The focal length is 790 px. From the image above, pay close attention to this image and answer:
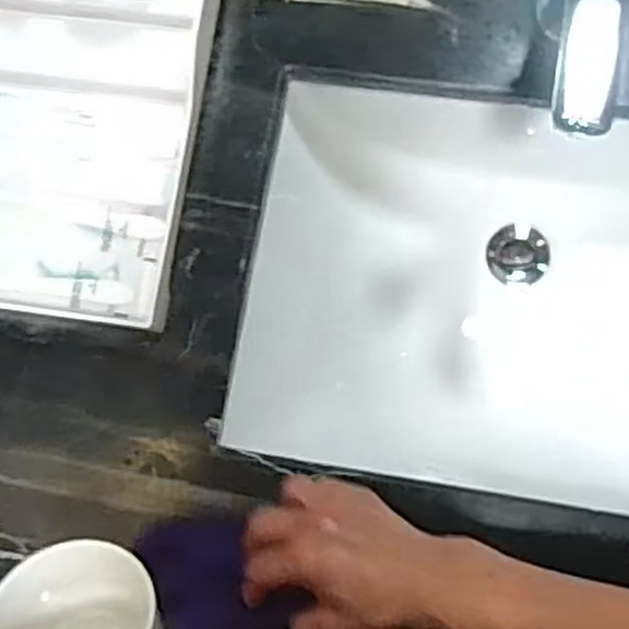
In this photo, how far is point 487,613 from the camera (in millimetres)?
444

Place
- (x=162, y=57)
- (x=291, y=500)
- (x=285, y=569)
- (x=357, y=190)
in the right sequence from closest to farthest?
(x=285, y=569)
(x=291, y=500)
(x=162, y=57)
(x=357, y=190)

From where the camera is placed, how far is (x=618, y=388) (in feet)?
2.30

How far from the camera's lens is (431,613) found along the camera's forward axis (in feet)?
1.47

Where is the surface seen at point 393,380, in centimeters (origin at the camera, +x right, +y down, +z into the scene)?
(7.1, 5.8, 69.7)

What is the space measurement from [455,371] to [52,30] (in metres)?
0.44

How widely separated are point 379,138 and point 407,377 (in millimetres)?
212

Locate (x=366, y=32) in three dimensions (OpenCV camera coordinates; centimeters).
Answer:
(4.1, -22.1, 61.6)

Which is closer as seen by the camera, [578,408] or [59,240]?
[59,240]

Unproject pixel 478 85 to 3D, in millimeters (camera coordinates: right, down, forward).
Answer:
(128, -177, 607)

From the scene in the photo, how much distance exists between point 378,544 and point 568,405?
30.8 cm

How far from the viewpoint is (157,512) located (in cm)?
56.4

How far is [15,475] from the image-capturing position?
0.59 metres

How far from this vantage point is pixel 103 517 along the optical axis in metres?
0.58

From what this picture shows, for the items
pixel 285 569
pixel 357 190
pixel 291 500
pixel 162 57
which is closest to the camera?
pixel 285 569

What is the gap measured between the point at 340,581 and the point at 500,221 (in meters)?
0.39

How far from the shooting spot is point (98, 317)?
0.58 meters

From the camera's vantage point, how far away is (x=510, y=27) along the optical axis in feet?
1.97

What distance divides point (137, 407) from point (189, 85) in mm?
238

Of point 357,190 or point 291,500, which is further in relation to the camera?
point 357,190

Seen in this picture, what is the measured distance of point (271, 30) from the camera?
0.62m

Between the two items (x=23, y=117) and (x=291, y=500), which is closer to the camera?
(x=291, y=500)

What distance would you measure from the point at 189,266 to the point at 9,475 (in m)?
0.20
